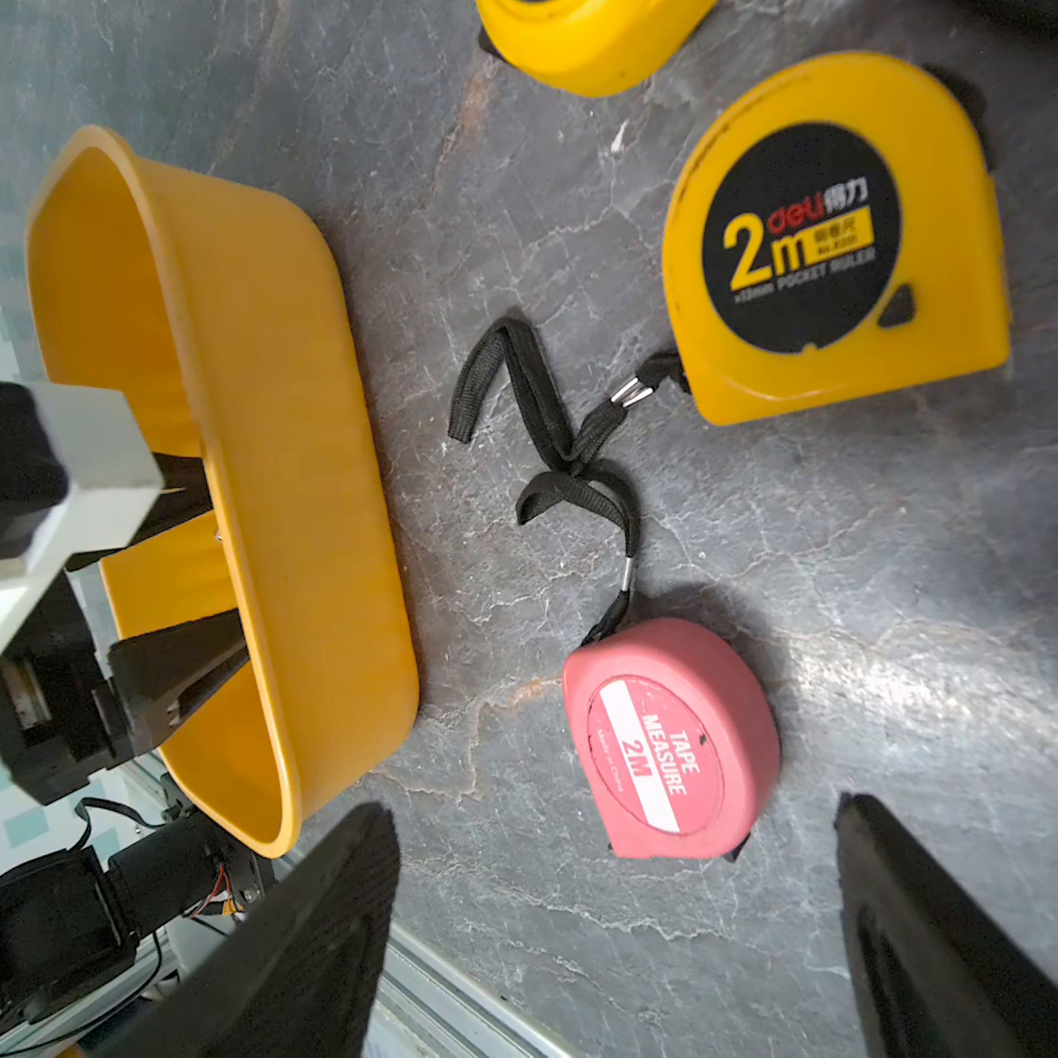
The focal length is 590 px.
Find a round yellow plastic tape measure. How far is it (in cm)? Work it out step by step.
Pixel: (830, 233)
Opposite edges: (663, 264), (993, 194)
Size in pixels = sqrt((993 - 663)^2 + (264 - 194)^2) = 337 px
True size ≈ 5.6 cm
Depth = focal length * true size / size in pixels = 590 * 5.6 / 337 = 9.8 cm
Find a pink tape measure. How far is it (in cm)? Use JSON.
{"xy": [672, 725], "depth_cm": 15.4}
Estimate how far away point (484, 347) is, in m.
0.18
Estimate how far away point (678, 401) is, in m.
0.16
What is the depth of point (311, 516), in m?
0.21
